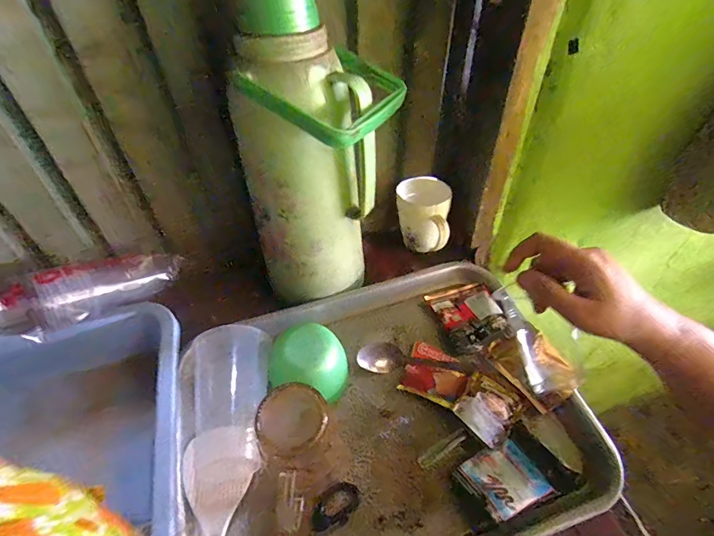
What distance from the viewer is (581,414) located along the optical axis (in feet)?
1.356

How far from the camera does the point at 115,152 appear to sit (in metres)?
0.475

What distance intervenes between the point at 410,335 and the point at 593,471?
0.796ft

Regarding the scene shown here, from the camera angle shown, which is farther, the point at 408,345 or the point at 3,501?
the point at 408,345

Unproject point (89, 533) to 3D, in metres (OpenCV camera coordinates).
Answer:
(-0.156, 0.156, 0.239)

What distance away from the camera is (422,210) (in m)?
0.569

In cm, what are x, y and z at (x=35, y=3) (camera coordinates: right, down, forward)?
(-29.1, -23.9, 36.8)

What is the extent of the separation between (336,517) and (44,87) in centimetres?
52.1

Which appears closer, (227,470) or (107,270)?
(227,470)

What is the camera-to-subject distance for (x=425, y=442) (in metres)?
0.442

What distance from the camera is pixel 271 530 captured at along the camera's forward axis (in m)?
0.378

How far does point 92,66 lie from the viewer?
1.344 feet

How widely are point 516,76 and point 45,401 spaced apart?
2.183 feet

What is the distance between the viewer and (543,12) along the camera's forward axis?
0.383 meters

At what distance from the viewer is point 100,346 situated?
53.2 centimetres

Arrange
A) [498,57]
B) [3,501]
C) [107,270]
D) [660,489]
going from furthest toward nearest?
[107,270] > [498,57] > [660,489] > [3,501]

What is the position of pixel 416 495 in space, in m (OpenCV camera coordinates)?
(0.063, 0.238, 0.410)

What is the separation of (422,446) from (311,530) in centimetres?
14.1

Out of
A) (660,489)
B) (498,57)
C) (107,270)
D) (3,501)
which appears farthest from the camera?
(107,270)

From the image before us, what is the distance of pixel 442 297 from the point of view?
53.7cm

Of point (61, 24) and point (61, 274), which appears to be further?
point (61, 274)

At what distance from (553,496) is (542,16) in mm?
476

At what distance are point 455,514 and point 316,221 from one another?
13.37 inches
